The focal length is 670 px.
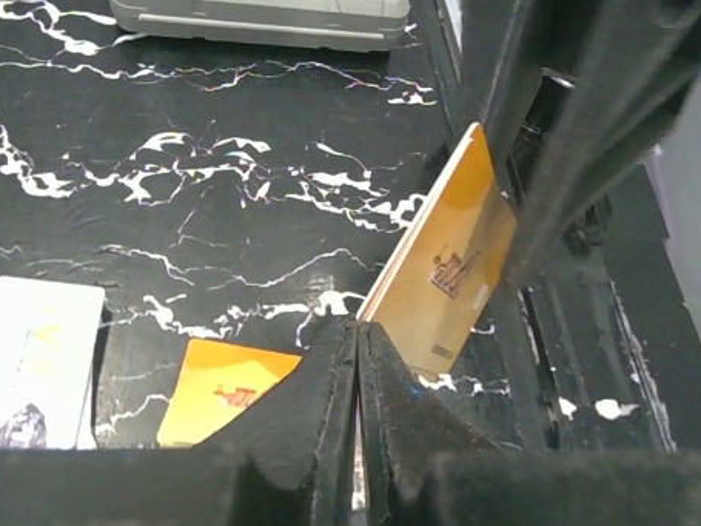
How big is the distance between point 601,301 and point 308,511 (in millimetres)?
440

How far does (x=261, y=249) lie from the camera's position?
408 millimetres

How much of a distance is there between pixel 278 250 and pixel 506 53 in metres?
0.270

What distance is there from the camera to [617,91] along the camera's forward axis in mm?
147

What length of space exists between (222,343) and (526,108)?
0.251m

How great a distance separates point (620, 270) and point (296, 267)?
0.228 m

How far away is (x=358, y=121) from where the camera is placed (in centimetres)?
46.7

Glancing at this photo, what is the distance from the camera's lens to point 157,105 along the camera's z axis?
17.11 inches

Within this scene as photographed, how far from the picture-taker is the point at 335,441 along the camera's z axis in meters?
0.084

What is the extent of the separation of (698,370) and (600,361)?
0.238 feet

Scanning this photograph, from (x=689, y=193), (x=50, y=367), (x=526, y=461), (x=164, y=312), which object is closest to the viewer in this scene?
(x=526, y=461)

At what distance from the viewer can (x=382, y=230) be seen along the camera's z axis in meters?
0.434

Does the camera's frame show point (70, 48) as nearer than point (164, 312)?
No

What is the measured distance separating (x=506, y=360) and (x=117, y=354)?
0.753 ft

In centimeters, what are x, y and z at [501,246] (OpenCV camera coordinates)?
(3.8, -0.4, 16.7)

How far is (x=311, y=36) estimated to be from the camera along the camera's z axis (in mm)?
462

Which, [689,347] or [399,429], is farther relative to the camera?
[689,347]

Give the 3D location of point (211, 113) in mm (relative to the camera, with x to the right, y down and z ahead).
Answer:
(-91, -99, 441)

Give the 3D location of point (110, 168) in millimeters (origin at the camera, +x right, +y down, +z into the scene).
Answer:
(-146, -57, 408)

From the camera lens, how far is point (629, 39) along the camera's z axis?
142mm

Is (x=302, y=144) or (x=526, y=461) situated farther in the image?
(x=302, y=144)

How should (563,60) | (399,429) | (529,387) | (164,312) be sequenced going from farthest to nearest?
(529,387), (164,312), (563,60), (399,429)

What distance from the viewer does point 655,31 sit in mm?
139
